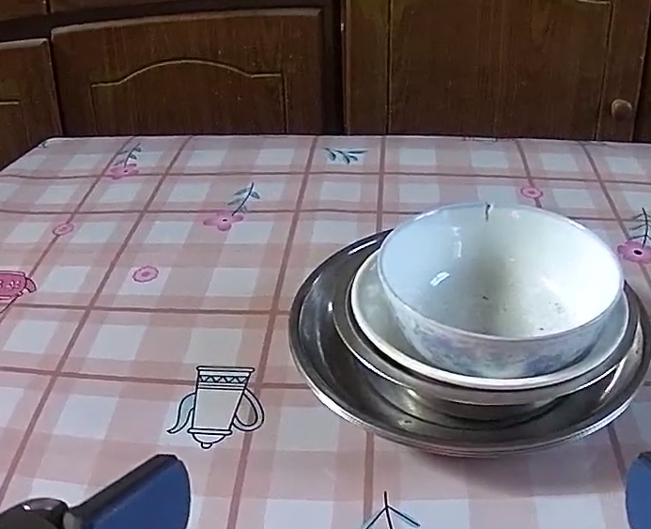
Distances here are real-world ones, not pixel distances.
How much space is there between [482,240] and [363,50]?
0.50 m

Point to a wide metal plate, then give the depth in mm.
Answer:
[319,345], 394 mm

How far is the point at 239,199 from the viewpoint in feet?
1.93

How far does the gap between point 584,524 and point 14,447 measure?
0.31 metres

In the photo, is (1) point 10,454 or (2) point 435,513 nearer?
(2) point 435,513

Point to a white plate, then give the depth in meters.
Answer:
[378,318], 0.351 meters

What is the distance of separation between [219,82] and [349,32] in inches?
6.90

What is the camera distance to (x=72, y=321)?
46.0 centimetres

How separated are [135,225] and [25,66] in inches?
17.88

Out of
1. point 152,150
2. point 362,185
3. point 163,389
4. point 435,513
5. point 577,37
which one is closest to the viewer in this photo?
point 435,513

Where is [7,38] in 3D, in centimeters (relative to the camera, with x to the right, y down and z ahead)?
(-43.8, -30.6, 84.8)

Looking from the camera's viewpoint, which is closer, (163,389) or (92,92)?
(163,389)

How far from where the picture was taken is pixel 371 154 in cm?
65.0

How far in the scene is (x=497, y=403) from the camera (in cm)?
31.4

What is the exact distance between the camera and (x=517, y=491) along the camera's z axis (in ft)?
1.06

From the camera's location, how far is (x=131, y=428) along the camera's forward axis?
14.85 inches

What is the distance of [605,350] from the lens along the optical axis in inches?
12.63

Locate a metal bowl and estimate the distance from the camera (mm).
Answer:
(470, 403), 317 mm

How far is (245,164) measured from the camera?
0.64m

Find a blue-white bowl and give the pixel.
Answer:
(499, 287)

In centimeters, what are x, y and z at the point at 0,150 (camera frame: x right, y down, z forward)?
(-47.1, -16.6, 92.5)
